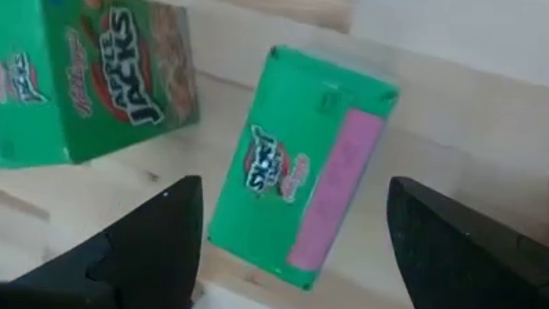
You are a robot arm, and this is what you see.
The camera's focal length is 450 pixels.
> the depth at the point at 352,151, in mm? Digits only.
137
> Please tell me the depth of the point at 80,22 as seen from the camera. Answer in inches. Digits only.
7.1
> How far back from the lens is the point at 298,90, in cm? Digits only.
13.7
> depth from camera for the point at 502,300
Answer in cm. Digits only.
6.6
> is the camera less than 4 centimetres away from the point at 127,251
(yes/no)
No.
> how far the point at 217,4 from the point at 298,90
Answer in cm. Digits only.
15.7
